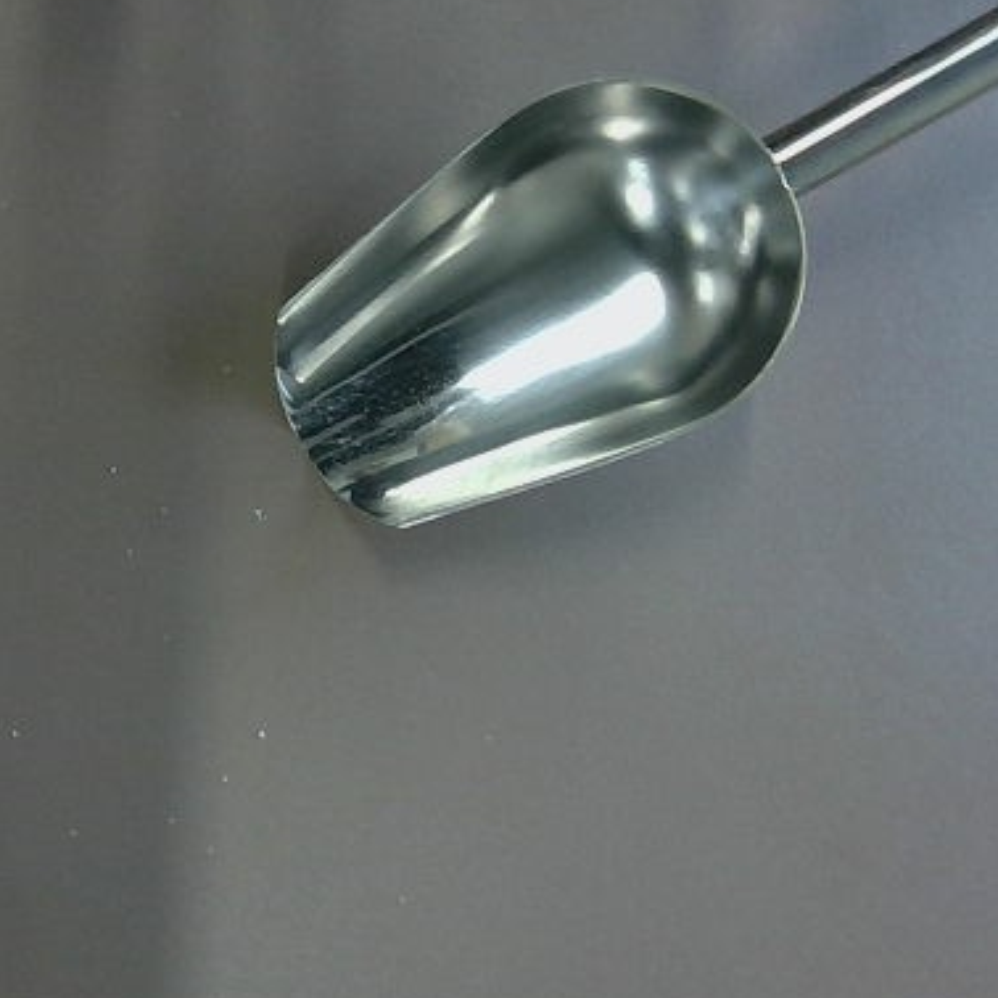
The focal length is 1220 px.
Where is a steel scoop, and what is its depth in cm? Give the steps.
Position in the image: (590, 283)
Opposite edges: (605, 82), (785, 334)
Size in pixels = sqrt((785 - 605)**2 + (334 - 82)**2) = 310 px
Actual size ~ 8.2 cm
Distance from the camera = focal length * actual size / size in pixels = 1220 * 8.2 / 310 = 32.3 cm
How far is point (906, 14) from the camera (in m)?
0.371
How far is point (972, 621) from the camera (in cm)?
35.8
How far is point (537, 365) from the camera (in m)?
0.338
